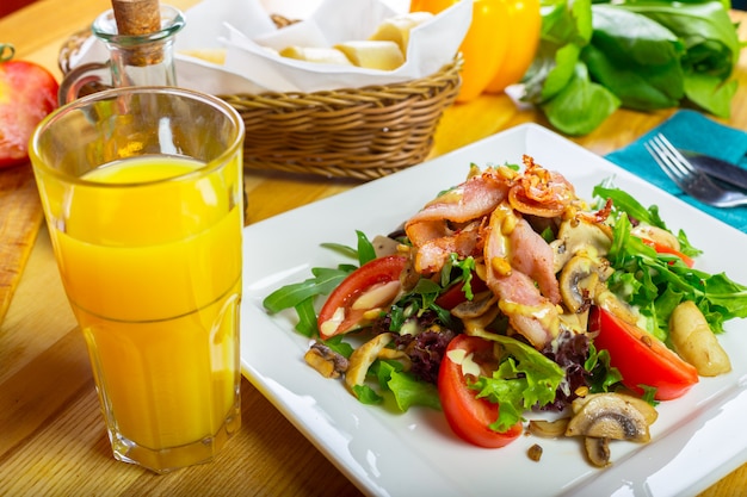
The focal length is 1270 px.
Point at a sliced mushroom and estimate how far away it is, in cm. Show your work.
Location: (611, 417)
Edge pixels: (573, 416), (655, 418)
Apparent span = √((655 - 573)² + (418 - 416)²) = 82 px
Physical span ≈ 3.3 cm
Depth = focal length · physical span / apparent span = 1270 · 3.3 / 82 = 51.1 cm
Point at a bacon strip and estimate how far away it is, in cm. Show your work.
Location: (517, 281)
Edge pixels: (493, 211), (541, 347)
Apparent span = √((541 - 493)² + (347 - 211)²) = 144 px
Physical span ≈ 6.1 cm
Depth = focal length · physical span / apparent span = 1270 · 6.1 / 144 = 53.8 cm
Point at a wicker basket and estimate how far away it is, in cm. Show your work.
Location: (339, 126)
Edge pixels: (60, 66), (432, 126)
Apparent span = √((432 - 60)² + (126 - 66)²) = 377 px
Physical span ≈ 20.7 cm
Depth = focal length · physical span / apparent span = 1270 · 20.7 / 377 = 69.7 cm
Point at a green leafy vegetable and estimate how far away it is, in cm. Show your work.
Location: (518, 380)
Edge pixels: (501, 432), (529, 346)
Apparent span = √((529 - 501)² + (432 - 346)²) = 90 px
Physical span ≈ 3.7 cm
Depth = focal length · physical span / apparent span = 1270 · 3.7 / 90 = 52.2 cm
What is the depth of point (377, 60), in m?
0.698
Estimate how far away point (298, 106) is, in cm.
66.8
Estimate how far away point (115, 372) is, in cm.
48.9
